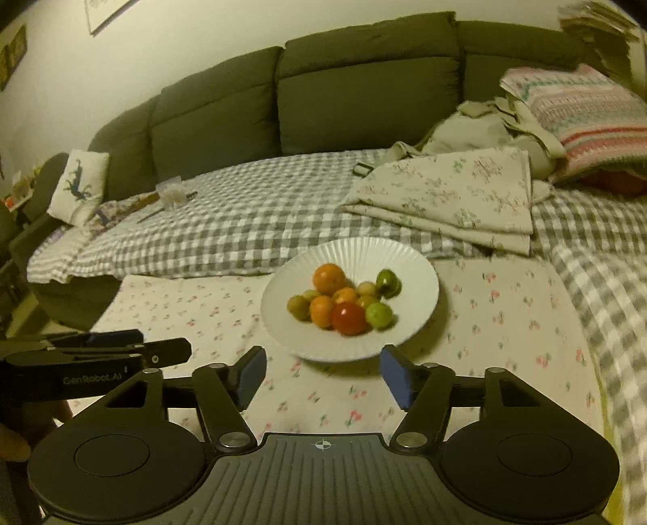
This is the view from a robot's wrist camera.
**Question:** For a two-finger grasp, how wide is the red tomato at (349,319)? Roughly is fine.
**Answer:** That'd be about 4 cm.

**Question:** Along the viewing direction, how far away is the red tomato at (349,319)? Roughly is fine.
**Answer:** The camera is 32 cm from the red tomato at (349,319).

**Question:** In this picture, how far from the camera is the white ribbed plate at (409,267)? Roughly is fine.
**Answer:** Close to 37 cm.

